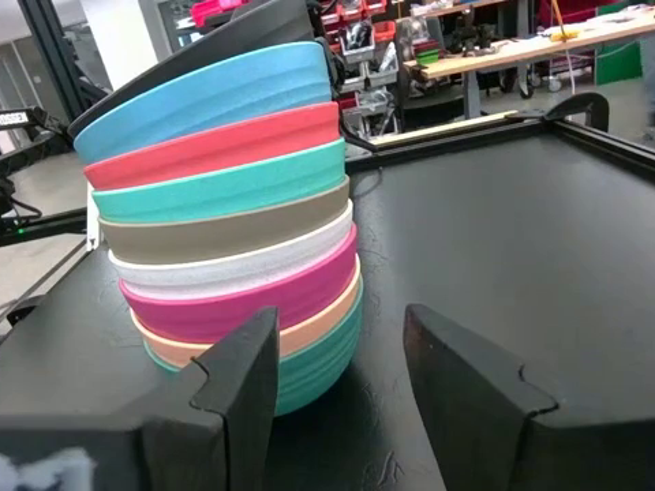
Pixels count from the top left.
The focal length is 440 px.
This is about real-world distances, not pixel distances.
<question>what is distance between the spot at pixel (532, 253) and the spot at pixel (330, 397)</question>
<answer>About 23.7cm.</answer>
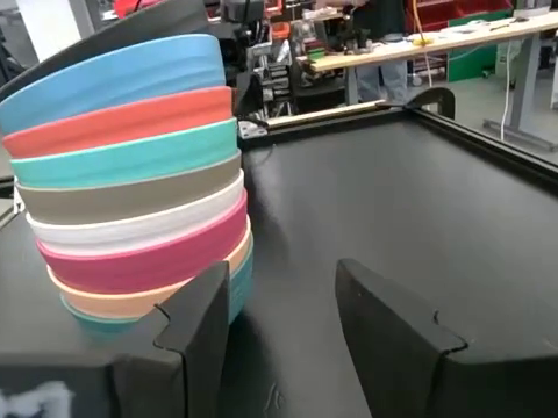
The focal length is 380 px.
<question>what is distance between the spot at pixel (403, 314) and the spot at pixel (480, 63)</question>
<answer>About 474.0cm.</answer>
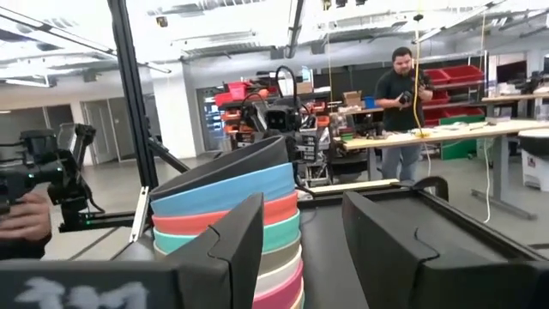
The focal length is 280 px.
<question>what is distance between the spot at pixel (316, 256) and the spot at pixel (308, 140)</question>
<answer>About 23.1cm.</answer>
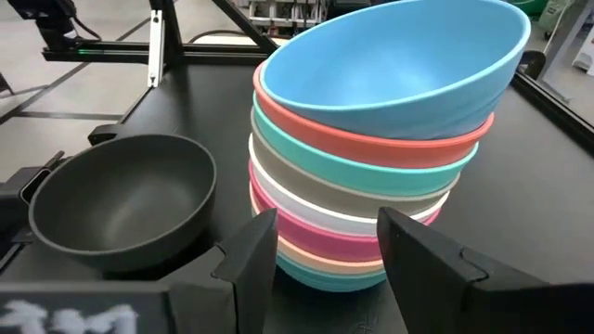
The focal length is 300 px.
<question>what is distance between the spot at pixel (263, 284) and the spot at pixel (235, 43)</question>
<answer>About 73.1cm.</answer>
